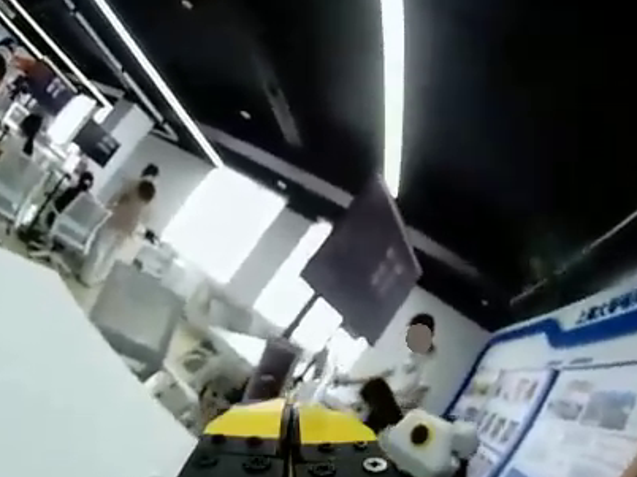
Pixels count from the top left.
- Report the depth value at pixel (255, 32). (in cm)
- 236.4 cm
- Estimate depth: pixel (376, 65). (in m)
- 2.146 m
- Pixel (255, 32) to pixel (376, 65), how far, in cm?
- 105.7 cm
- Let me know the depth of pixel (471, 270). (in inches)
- 140.0 in
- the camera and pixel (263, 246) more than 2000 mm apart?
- yes
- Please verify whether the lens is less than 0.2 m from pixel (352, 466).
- yes
